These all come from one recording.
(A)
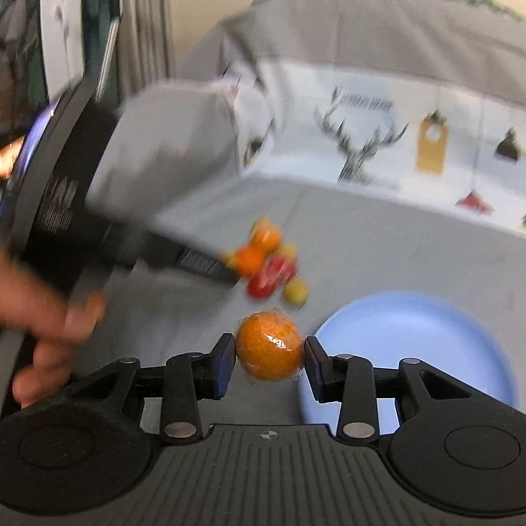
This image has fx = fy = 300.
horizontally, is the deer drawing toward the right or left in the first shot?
right
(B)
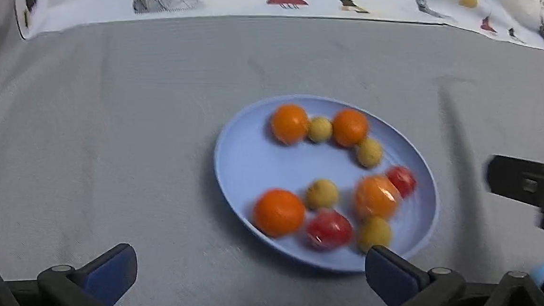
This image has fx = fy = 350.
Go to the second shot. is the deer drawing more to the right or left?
left
